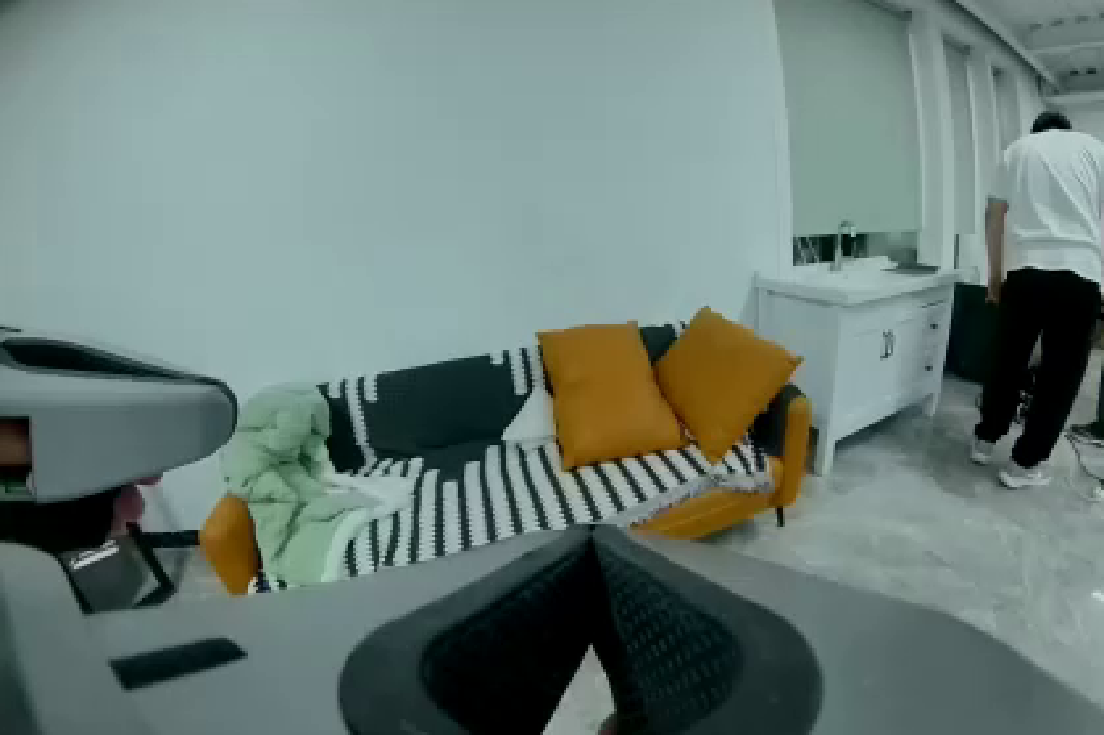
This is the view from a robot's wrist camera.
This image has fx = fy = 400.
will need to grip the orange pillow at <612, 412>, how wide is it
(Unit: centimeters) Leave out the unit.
34.2
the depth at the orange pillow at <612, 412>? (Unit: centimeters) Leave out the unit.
121.9
